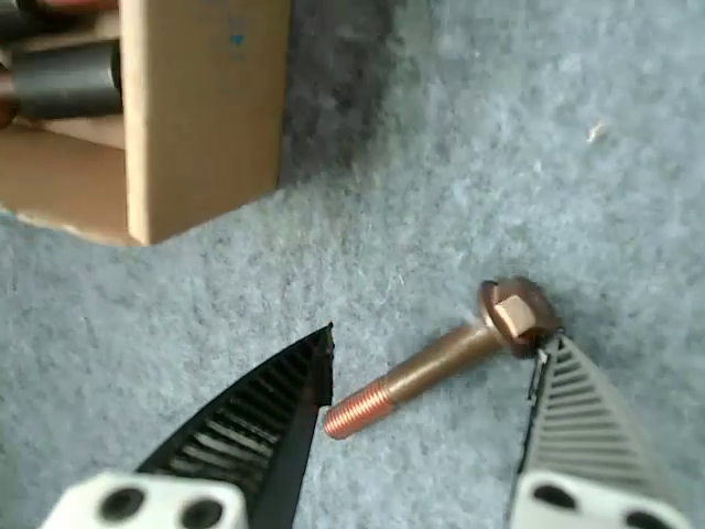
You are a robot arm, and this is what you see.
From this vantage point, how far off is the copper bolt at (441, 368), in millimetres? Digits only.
127
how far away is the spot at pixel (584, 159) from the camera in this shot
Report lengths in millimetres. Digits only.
107
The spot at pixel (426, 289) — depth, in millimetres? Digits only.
129
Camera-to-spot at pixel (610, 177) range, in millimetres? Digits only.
107
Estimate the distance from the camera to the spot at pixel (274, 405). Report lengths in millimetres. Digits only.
101
